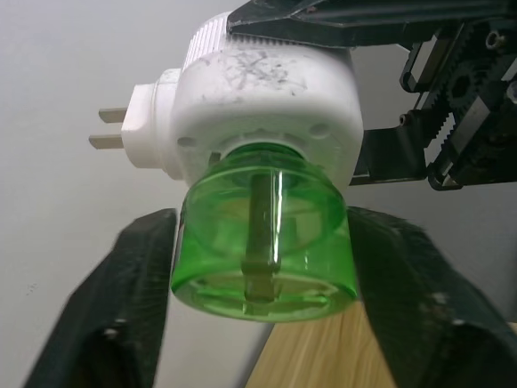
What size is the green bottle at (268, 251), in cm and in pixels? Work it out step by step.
Real size ~ 4.7 cm
Opposite edges: (260, 321), (281, 145)
Size in pixels = sqrt((281 - 260)**2 + (321 - 145)**2) = 177 px
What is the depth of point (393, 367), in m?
0.071
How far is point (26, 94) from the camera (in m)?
0.199
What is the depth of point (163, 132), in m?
0.095
